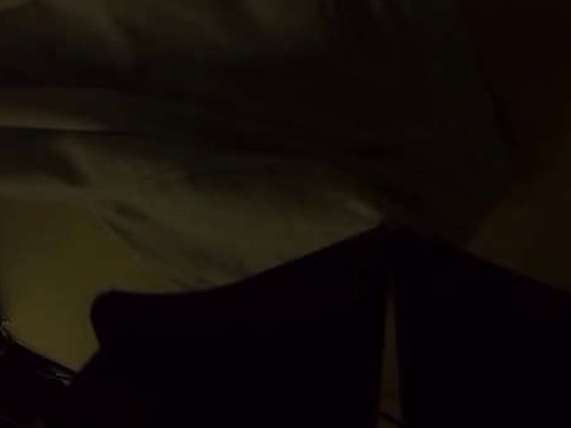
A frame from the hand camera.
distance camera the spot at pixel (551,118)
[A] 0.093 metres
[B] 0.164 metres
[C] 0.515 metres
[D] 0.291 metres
B
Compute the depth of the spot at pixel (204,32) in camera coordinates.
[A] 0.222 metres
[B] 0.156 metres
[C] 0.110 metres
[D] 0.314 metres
B
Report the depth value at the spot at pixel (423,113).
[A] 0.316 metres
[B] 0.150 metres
B
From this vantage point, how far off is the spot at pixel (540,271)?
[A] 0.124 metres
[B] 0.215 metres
B
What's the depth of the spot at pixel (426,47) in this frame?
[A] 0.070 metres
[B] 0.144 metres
B
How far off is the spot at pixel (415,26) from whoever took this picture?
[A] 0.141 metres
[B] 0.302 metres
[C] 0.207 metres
A
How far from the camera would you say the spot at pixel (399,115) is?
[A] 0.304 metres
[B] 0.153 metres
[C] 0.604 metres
B
